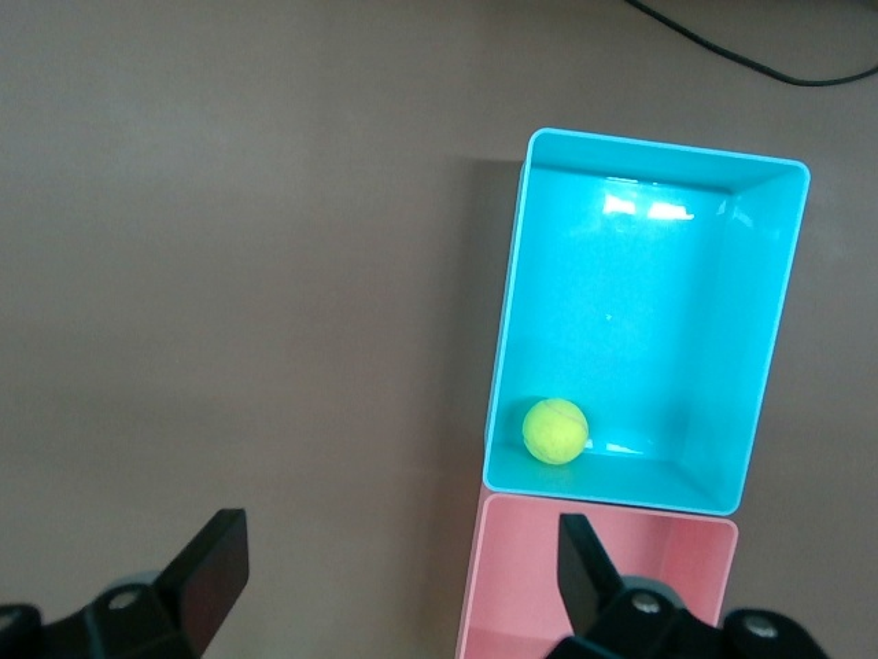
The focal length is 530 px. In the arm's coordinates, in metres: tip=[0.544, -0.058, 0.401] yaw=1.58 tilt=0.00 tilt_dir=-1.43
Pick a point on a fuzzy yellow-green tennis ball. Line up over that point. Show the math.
Fuzzy yellow-green tennis ball: pixel (556, 426)
Going straight down, the gripper lands at: (430, 344)
Offset right in the image: about 0.125 m
Offset up in the image: about -0.079 m
Image right, in the arm's axes = (cos(yaw), sin(yaw)) = (cos(1.58), sin(1.58)) = (-0.009, 1.000)
Image up, in the arm's axes = (-sin(yaw), cos(yaw)) = (-1.000, -0.009)
Move = offset right * image right + offset up * image up = 0.125 * (-0.009, 1.000) + (-0.079) * (-1.000, -0.009) = (0.078, 0.126) m
New position = tip + move = (0.544, -0.058) + (0.078, 0.126) = (0.622, 0.068) m
Distance to move = sqrt(0.078^2 + 0.126^2) = 0.148 m
Lined up to begin with (within 0.02 m)? 0.148 >= 0.02, so no
